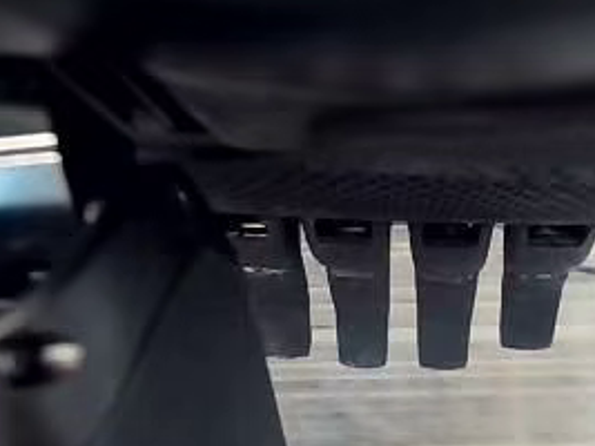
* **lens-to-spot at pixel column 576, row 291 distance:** 60.6 cm.
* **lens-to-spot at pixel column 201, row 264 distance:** 7.6 cm.
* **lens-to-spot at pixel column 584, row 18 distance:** 5.1 cm.
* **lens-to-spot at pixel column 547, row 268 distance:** 12.3 cm.
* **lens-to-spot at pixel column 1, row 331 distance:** 5.6 cm.
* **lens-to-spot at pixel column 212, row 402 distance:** 7.4 cm.
